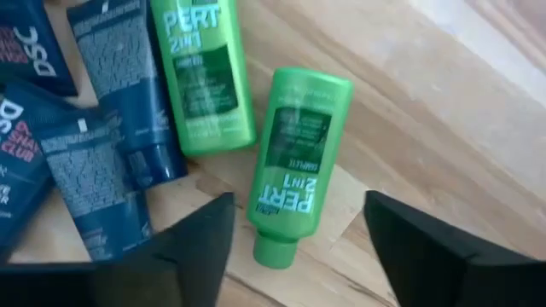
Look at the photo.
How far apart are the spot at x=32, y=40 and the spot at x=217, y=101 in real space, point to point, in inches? ~3.7 in.
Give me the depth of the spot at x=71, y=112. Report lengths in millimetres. ~144 mm.
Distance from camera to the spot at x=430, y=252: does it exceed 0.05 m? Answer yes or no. Yes.
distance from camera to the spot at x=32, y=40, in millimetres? ~130 mm.
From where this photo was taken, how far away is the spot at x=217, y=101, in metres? ~0.123 m.
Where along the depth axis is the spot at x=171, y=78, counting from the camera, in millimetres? ~125 mm.
